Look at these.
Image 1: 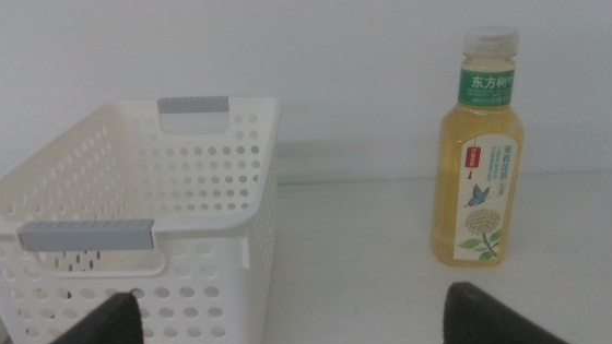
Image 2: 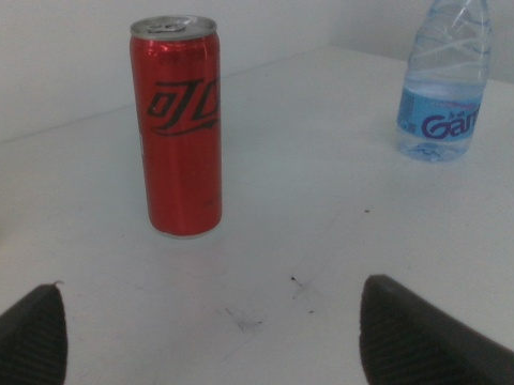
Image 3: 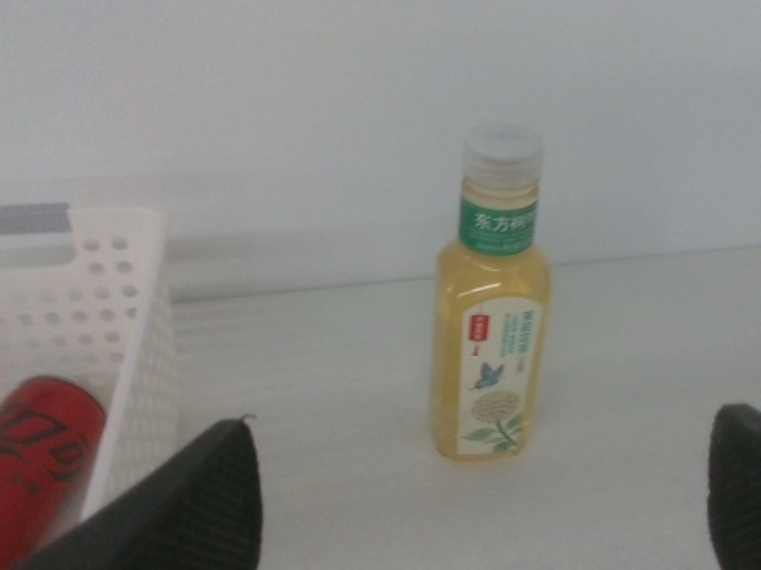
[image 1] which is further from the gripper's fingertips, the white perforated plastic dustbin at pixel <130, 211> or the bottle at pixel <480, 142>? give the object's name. white perforated plastic dustbin
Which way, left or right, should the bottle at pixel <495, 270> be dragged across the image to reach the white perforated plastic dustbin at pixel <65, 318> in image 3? left
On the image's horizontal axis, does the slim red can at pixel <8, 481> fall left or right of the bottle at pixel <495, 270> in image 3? left
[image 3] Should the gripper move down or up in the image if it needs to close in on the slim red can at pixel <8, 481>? down
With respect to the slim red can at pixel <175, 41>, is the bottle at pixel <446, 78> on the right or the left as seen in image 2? right
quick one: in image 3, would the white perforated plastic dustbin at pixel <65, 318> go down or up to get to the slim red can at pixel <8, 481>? down
